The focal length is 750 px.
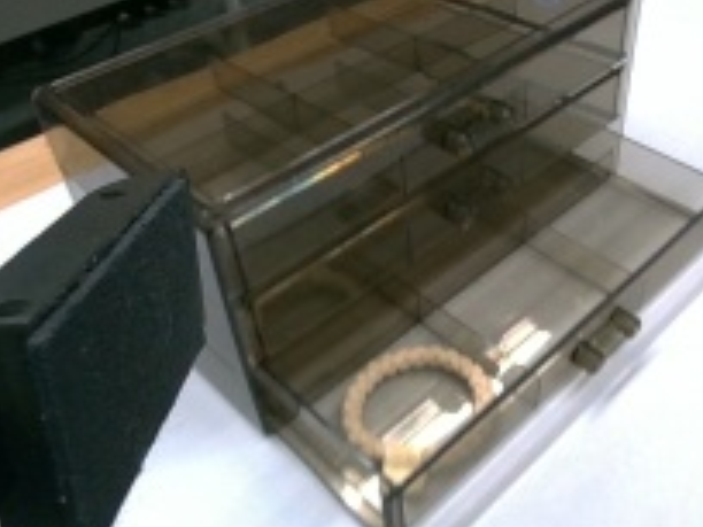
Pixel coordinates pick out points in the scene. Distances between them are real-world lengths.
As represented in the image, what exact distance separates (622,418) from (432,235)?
0.104 metres

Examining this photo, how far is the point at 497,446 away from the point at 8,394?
23.3 cm

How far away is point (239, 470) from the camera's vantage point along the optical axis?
28.8 centimetres

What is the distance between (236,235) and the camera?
23.5 centimetres

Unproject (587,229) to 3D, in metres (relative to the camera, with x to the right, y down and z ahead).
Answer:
(0.119, -0.017, 0.365)

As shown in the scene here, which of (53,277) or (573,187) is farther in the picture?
(573,187)

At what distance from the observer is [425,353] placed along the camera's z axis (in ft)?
1.019

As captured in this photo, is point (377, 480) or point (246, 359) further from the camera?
point (246, 359)

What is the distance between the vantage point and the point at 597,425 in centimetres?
28.2

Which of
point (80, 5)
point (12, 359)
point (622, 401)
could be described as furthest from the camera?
point (80, 5)

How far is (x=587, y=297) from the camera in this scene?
1.083 feet

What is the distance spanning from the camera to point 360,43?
1.251 ft

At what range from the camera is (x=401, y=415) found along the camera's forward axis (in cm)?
29.5

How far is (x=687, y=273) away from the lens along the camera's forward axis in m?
0.336

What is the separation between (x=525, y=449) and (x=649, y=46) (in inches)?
13.75

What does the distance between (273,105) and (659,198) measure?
7.84 inches

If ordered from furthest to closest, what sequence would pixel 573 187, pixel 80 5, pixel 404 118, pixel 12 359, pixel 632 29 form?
pixel 80 5
pixel 573 187
pixel 632 29
pixel 404 118
pixel 12 359

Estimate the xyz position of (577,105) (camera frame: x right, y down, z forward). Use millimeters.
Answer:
(104, -73, 334)

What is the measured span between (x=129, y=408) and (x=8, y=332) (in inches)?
0.82

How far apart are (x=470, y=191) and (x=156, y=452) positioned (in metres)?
0.162

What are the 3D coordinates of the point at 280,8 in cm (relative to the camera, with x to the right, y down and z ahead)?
(-3.2, -12.1, 35.7)

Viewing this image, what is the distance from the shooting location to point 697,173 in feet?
1.117

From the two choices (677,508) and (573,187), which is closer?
(677,508)
